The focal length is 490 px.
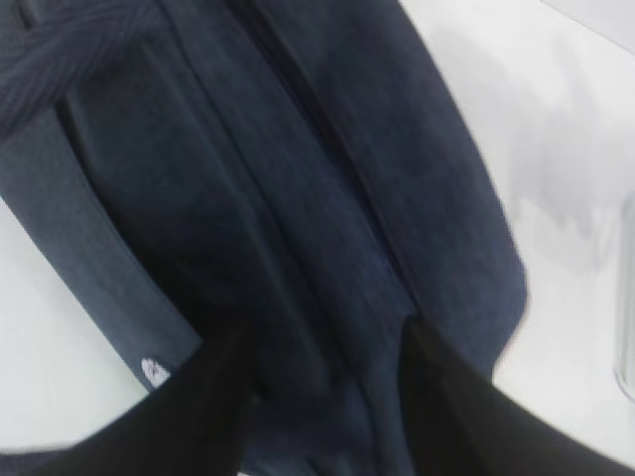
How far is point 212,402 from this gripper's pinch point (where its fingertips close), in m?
0.04

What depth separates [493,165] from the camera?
0.43 meters

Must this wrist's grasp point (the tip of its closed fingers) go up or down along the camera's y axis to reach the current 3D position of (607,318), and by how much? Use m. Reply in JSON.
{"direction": "down", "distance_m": 0.064}

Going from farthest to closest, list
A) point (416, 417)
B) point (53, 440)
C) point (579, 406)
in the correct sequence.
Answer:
point (579, 406)
point (53, 440)
point (416, 417)

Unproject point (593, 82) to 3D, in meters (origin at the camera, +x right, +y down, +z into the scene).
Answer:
(0.297, -0.150, 0.530)

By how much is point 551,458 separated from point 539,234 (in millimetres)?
421

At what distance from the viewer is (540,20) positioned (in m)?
0.50

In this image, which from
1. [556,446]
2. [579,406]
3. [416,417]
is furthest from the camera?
[579,406]

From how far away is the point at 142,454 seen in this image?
0.07 m

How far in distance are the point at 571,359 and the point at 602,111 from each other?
0.880 ft

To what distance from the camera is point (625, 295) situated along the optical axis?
19.94 inches

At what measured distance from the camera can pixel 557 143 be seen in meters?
0.48

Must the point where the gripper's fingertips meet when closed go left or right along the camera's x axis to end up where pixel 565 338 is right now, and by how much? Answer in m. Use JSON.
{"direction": "right", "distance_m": 0.222}

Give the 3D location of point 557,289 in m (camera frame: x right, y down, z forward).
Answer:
(0.220, 0.062, 0.452)

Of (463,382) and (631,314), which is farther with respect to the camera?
(631,314)

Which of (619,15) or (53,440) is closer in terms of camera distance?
(53,440)

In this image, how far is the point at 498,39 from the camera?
45.9 centimetres

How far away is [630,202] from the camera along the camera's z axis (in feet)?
1.75

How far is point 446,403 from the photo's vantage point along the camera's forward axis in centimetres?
8.2

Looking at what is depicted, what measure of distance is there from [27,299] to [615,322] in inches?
20.06

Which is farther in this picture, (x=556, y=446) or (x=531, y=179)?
(x=531, y=179)

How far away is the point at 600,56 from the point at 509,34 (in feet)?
0.50

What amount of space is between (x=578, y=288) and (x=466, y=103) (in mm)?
209

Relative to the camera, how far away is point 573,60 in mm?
518

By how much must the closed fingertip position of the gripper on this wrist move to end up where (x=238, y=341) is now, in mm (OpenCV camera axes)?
(-19, -6, -16)

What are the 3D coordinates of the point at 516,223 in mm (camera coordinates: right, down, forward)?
(176, 2, 434)
